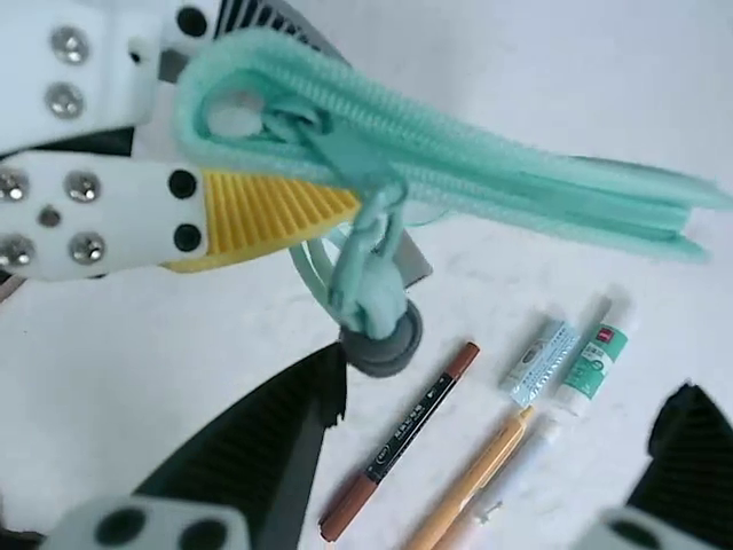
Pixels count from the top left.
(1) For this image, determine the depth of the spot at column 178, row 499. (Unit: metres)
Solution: 0.082 m
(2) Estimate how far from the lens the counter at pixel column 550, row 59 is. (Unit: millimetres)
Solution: 347 mm
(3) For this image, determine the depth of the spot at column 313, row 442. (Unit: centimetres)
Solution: 11.2 cm
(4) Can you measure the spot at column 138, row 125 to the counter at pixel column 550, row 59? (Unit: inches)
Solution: 12.6 in
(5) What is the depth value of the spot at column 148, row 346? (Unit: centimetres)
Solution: 27.7 cm
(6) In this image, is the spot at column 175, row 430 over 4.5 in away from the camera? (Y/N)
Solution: Y
